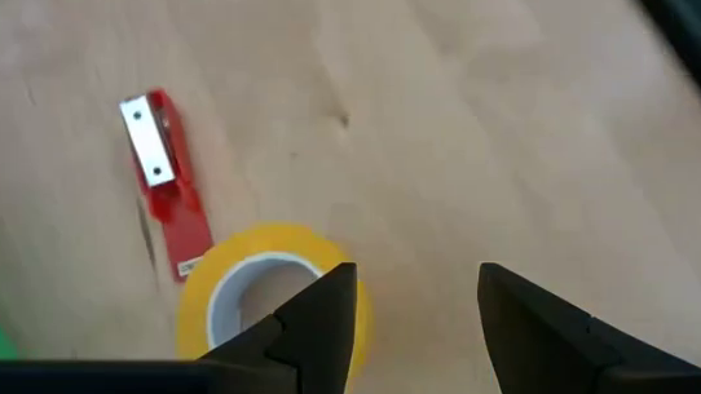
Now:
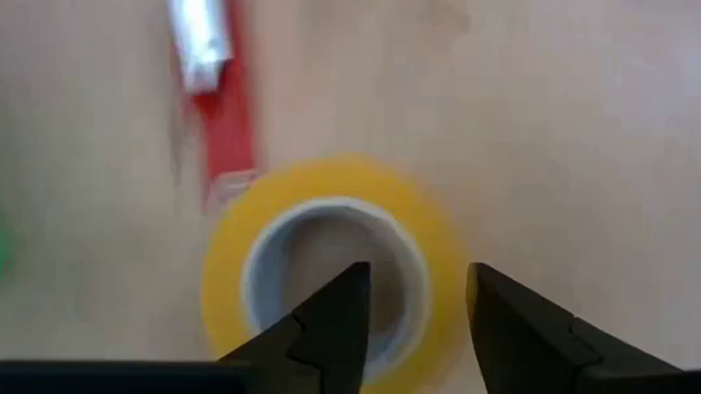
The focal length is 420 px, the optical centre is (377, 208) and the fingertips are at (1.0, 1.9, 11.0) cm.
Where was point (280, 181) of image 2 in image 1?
[229, 243]
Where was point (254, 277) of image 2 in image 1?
[216, 323]
